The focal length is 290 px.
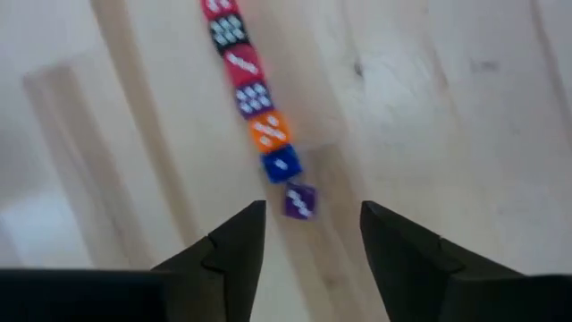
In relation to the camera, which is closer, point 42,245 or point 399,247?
point 399,247

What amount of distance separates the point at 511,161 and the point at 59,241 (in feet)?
0.68

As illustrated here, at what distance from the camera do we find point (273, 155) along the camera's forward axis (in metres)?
0.12

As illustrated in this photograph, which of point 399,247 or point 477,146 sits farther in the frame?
point 477,146

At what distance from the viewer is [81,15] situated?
127 millimetres

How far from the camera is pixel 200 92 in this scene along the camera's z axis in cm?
12.7

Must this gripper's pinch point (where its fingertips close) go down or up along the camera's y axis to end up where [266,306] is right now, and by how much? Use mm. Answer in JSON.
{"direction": "down", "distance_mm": 47}

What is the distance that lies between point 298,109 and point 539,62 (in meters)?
0.10

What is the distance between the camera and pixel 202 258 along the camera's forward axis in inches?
2.46

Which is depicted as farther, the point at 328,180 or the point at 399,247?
the point at 328,180

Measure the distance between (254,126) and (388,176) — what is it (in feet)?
0.20

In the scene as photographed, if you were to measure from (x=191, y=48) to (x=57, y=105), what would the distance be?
6.7 centimetres

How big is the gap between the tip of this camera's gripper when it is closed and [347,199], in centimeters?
2.4

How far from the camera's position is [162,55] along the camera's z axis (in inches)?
5.00

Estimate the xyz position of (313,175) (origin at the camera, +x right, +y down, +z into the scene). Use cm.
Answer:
(1.1, 0.6, 12.7)

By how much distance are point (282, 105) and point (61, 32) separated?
104 mm

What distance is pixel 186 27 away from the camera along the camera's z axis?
126mm

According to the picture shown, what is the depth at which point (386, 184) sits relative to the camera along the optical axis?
0.414ft

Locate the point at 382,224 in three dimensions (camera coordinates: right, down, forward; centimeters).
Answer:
(2.8, 1.8, 8.5)

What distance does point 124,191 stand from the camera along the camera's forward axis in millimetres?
132

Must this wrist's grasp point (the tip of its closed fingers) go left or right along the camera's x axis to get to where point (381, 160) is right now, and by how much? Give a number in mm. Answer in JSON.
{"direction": "right", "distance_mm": 30}

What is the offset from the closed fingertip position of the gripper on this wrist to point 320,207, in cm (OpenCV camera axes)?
(0.4, 0.1, 1.9)

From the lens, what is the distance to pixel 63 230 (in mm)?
134

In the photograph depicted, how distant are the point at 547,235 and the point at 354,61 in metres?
0.11

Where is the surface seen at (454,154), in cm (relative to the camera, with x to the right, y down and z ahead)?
(7.2, -0.3, 12.4)
